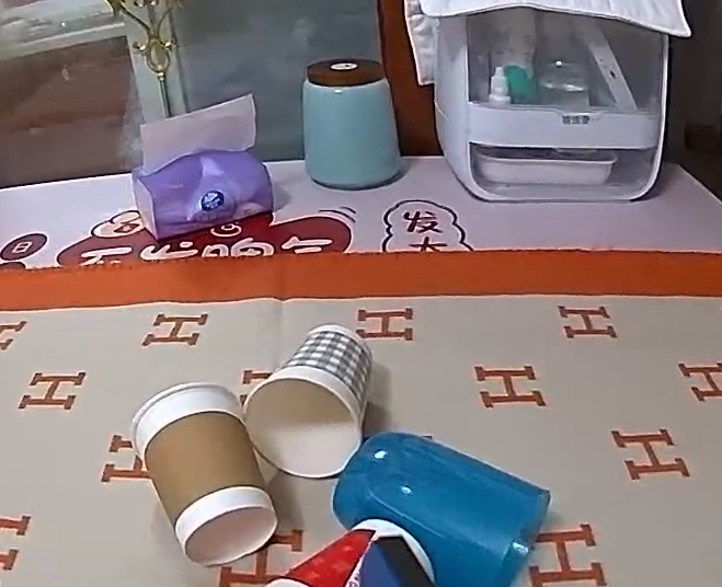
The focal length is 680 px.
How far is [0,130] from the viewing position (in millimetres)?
856

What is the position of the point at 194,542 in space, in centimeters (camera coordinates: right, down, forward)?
(-8.3, 12.9, 32.2)

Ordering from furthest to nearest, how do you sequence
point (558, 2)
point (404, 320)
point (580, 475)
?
1. point (558, 2)
2. point (404, 320)
3. point (580, 475)

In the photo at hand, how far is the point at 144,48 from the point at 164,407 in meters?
0.632

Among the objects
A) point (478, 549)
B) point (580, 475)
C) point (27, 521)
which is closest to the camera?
point (478, 549)

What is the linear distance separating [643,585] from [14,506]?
1.288 ft

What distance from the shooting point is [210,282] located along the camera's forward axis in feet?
1.996

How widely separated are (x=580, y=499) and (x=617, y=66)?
48.1 cm

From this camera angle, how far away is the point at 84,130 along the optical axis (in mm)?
876

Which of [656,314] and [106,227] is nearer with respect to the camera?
[656,314]

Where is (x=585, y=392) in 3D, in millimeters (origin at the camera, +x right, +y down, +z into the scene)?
(168, 67, 473)

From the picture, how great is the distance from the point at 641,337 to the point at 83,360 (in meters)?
0.463

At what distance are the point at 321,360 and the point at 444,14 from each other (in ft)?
1.259

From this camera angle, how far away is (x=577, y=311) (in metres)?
0.562

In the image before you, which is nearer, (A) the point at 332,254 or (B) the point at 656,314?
(B) the point at 656,314

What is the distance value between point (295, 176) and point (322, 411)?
0.484 metres

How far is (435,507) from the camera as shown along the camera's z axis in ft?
1.063

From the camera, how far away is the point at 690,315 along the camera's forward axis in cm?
55.4

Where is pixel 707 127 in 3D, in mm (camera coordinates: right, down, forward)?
(1848, -876, 3096)

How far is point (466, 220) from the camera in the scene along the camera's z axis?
706 millimetres

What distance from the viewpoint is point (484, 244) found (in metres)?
0.663

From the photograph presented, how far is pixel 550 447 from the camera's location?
1.405 feet

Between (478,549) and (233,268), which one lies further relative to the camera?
(233,268)
